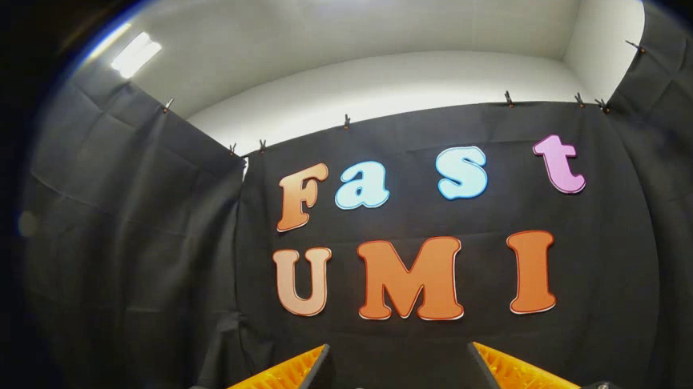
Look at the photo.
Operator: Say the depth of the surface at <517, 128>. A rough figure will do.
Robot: 38 in
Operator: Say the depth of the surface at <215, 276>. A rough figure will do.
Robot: 47 in
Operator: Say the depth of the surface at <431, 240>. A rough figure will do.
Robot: 34 in
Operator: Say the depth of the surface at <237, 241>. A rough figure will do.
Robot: 55 in
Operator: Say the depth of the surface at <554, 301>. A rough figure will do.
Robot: 23 in
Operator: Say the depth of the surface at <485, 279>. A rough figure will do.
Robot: 29 in
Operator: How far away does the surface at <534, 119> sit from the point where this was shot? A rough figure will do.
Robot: 38 in
